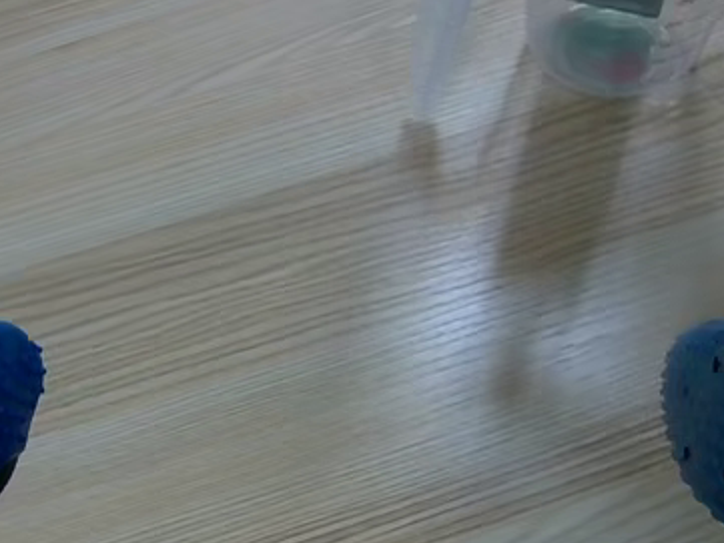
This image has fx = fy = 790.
**Question:** depth from camera for the wooden tabletop at pixel (247, 229)
[A] 0.34 m [B] 1.57 m [C] 0.73 m [D] 0.16 m
**Answer:** A

**Question:** Camera distance of point (35, 233)?
[A] 0.55 m [B] 0.34 m
**Answer:** B

**Question:** Give me the depth of point (600, 273).
[A] 0.81 m [B] 0.50 m [C] 0.20 m [D] 0.31 m
**Answer:** D

**Question:** How far into the scene is point (568, 175), counting from the camera?
[A] 0.23 m [B] 0.34 m [C] 0.10 m [D] 0.15 m
**Answer:** B

**Question:** Who's farther from the camera here, point (31, 385) or point (107, 113)?
[A] point (107, 113) [B] point (31, 385)
**Answer:** A

**Question:** What depth would a depth sensor at the camera report for point (9, 131)?
[A] 0.80 m [B] 0.38 m [C] 0.18 m [D] 1.68 m
**Answer:** B

**Question:** distance from camera to point (634, 207)?
[A] 0.53 m [B] 0.33 m
**Answer:** B

**Question:** How far do you reckon the wooden tabletop at pixel (247, 229) is from point (35, 233)?
[A] 0.07 m [B] 0.10 m
**Answer:** B

